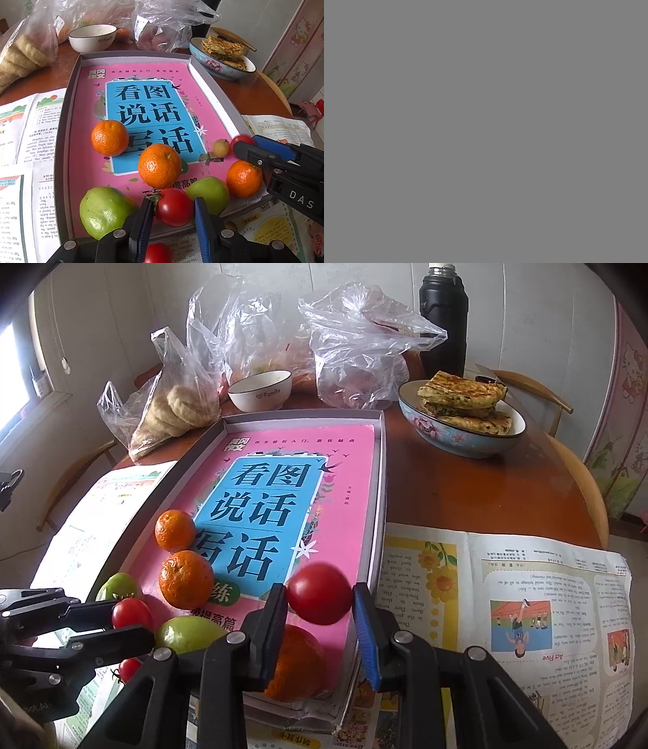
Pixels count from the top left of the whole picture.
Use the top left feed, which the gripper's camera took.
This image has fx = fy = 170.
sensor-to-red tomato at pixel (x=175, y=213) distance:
98 mm.
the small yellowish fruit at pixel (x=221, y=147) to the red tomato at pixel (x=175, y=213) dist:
115 mm.
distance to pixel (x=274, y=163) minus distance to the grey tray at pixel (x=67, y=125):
-67 mm.
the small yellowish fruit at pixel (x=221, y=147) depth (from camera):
189 mm.
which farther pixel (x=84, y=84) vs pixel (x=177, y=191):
Pixel (x=84, y=84).
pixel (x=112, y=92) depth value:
246 mm.
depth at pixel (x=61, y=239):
88 mm.
